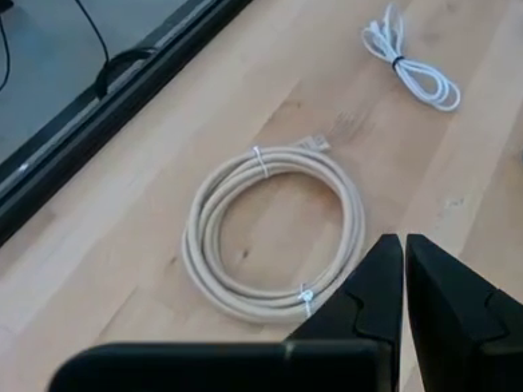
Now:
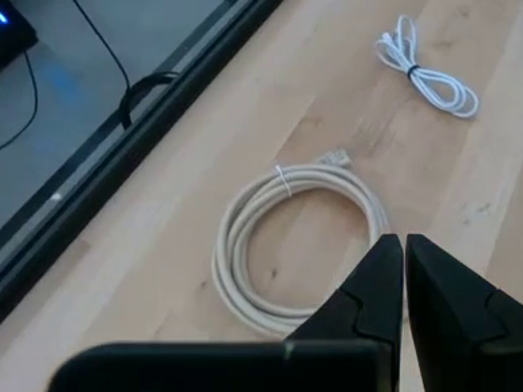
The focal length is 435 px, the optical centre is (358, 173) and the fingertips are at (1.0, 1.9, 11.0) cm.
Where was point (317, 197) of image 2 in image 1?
[293, 180]
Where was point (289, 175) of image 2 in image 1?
[267, 157]
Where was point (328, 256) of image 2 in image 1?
[301, 239]
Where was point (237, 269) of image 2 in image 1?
[208, 249]
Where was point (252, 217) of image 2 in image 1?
[225, 197]
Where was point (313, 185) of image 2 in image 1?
[290, 168]
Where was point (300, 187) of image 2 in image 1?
[277, 170]
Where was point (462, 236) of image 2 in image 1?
[436, 228]
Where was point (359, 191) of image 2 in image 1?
[336, 178]
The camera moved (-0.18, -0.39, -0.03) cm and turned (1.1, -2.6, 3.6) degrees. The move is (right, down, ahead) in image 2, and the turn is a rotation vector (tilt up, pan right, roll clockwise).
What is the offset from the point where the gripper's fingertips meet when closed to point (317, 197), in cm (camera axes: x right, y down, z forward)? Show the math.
Same point in image 1: (293, 180)
Lens distortion: small
Without the rotation = (293, 180) rotated by (-1.1, 2.6, -3.6) degrees = (314, 192)
Shift in y = 192 - 197 = -5 px, too small to triangulate
Depth by eye: about 33.9 cm
Right of the camera = (x - centre x) * depth / focal length = (317 - 358) * 33.9 / 435 = -3.2 cm
Down from the camera = (y - centre y) * depth / focal length = (197 - 173) * 33.9 / 435 = 1.9 cm
Offset = (right, down, depth) - fingertips = (-3.2, 1.9, 33.9) - (1.0, 1.9, 11.0) = (-4.2, 0.0, 22.9) cm
Between the fingers? no
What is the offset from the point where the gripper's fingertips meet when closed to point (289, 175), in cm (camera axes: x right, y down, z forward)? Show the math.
Same point in image 1: (267, 157)
Lens distortion: small
Without the rotation = (267, 157) rotated by (-1.1, 2.6, -3.6) degrees = (287, 171)
Shift in y = 171 - 175 = -4 px, too small to triangulate
Depth by eye: about 33.6 cm
Right of the camera = (x - centre x) * depth / focal length = (289 - 358) * 33.6 / 435 = -5.3 cm
Down from the camera = (y - centre y) * depth / focal length = (175 - 173) * 33.6 / 435 = 0.2 cm
Offset = (right, down, depth) - fingertips = (-5.3, 0.2, 33.6) - (1.0, 1.9, 11.0) = (-6.3, -1.7, 22.6) cm
Between the fingers? no
